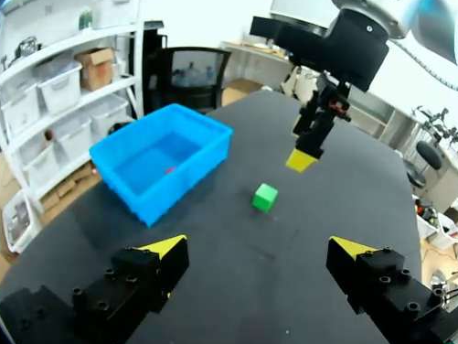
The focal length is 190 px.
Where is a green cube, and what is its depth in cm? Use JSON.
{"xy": [264, 198], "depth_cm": 31.2}
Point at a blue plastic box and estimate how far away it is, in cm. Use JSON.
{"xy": [154, 158], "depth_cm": 35.2}
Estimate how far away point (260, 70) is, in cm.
302.8
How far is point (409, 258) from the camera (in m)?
0.298
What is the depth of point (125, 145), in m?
0.308
